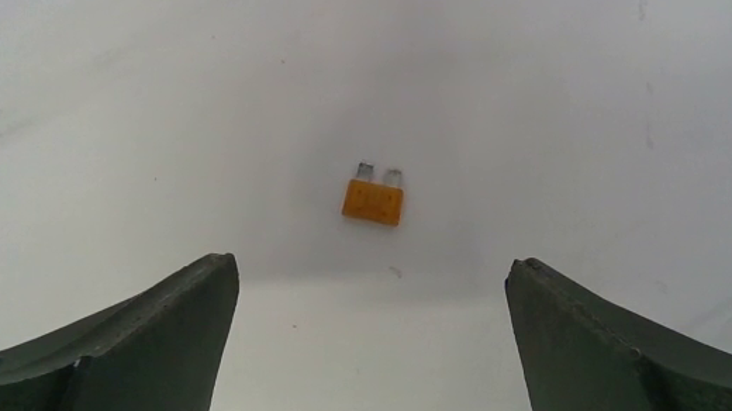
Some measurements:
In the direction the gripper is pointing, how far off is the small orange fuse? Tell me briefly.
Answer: Approximately 3.6 cm.
